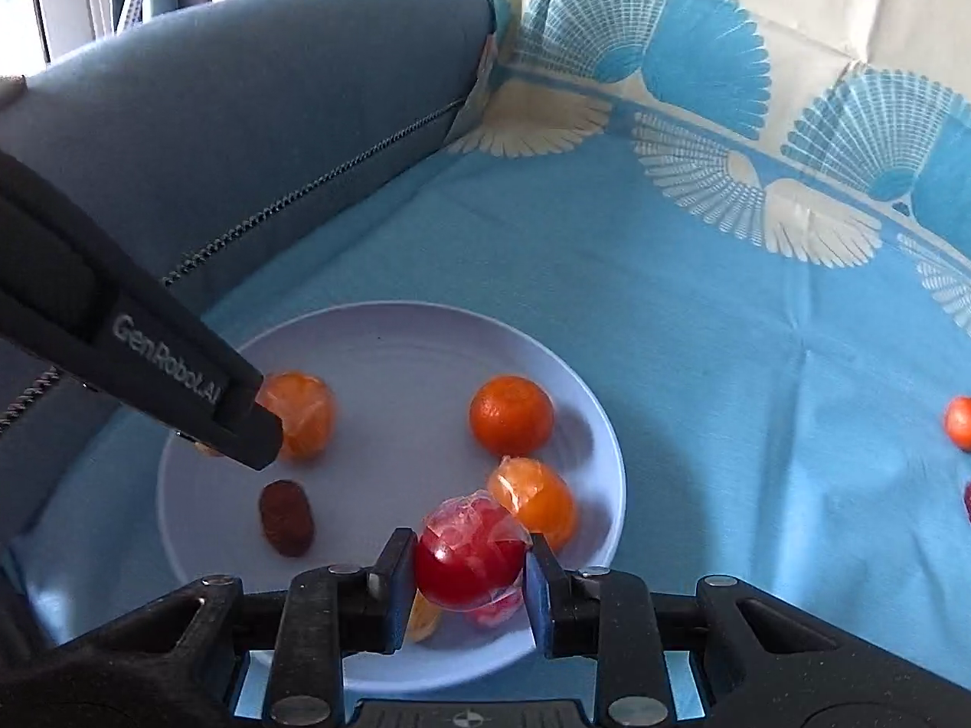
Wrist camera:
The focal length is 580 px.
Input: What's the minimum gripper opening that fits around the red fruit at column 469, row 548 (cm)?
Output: about 2.7 centimetres
